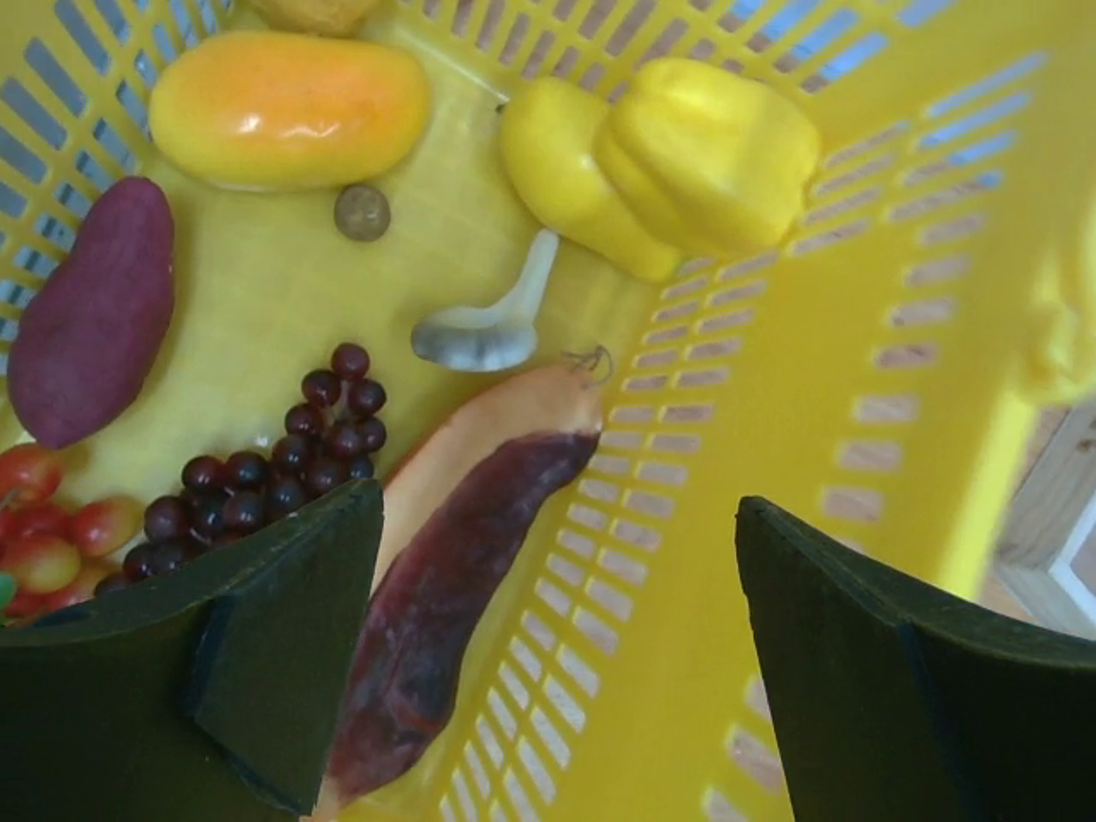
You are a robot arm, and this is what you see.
[request] How far should the jaws open to grab the yellow pepper at x=709, y=154?
[reply] About 9.0 cm across.
[request] What length does the orange toy mango have?
[reply] It's about 11.7 cm long.
[request] What's the minimum gripper opening that fits around the orange toy mango?
[reply] That'd be about 6.4 cm.
[request] The yellow pepper at x=709, y=154 is how far from the yellow basket at x=853, y=375?
[reply] Best guess: 11.3 cm.
